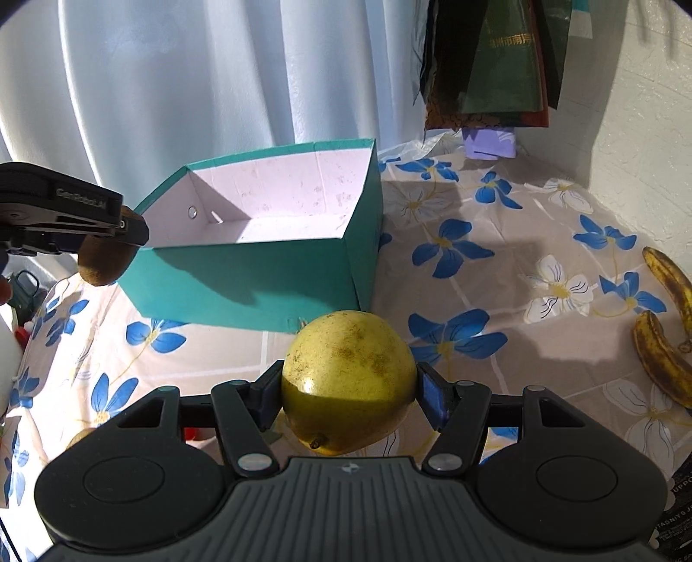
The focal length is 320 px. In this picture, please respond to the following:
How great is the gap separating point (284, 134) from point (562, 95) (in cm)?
47.9

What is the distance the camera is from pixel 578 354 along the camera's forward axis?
237mm

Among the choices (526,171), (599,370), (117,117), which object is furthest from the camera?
(526,171)

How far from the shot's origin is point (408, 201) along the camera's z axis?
44.2cm

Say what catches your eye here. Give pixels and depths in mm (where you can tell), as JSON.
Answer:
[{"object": "yellow-green pear", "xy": [347, 381], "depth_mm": 105}, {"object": "floral tablecloth", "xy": [475, 267], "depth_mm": 332}, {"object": "white wall", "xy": [639, 108]}]

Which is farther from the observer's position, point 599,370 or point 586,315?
point 586,315

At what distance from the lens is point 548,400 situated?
75 mm

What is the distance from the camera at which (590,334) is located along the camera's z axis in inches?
9.76

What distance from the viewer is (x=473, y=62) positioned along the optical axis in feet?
0.91

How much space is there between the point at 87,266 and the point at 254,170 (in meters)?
0.28

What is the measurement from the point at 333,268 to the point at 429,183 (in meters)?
0.32

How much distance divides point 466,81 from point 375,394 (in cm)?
36.7

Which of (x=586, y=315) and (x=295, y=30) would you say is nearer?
(x=586, y=315)

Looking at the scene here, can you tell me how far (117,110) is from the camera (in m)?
0.33

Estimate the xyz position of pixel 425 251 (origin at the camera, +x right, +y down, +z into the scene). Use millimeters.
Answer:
(86, -46, 362)

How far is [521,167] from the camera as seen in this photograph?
480mm

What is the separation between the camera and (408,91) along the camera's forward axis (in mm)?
486

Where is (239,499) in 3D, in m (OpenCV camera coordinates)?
(-0.019, 0.035, 0.044)
